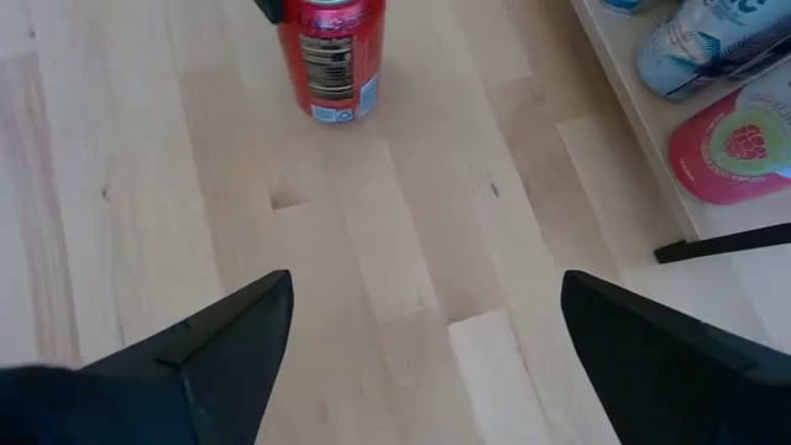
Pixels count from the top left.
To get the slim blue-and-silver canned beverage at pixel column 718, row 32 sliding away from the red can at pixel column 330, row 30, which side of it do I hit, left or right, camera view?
Left
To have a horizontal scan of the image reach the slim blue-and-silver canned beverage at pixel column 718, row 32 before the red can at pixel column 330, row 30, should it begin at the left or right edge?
Right
